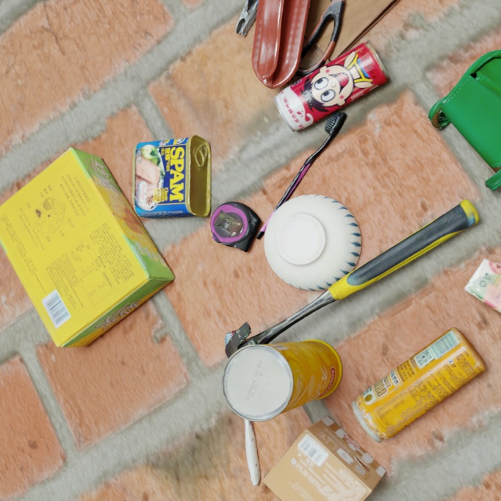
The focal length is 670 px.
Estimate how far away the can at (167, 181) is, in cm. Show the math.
Edge pixels: (172, 139), (172, 217)
True size parallel to the image plane ≈ 9.9 cm
Size in the image = 217 - 139 = 78 px
Distance = focal length × true size / size in the image = 670 × 9.9 / 78 = 85.0 cm
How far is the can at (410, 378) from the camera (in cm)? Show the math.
Edge pixels: (361, 425), (472, 346)
True size parallel to the image plane ≈ 15.1 cm
Size in the image = √((472 - 361)² + (425 - 346)²) = 136 px
Distance = focal length × true size / size in the image = 670 × 15.1 / 136 = 74.4 cm
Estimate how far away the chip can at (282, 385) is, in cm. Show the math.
Edge pixels: (223, 393), (339, 355)
True size parallel to the image plane ≈ 12.7 cm
Size in the image = √((339 - 223)² + (393 - 355)²) = 122 px
Distance = focal length × true size / size in the image = 670 × 12.7 / 122 = 69.7 cm
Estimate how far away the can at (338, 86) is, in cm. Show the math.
Edge pixels: (281, 115), (380, 59)
True size parallel to the image plane ≈ 13.6 cm
Size in the image = √((380 - 281)² + (115 - 59)²) = 114 px
Distance = focal length × true size / size in the image = 670 × 13.6 / 114 = 79.9 cm
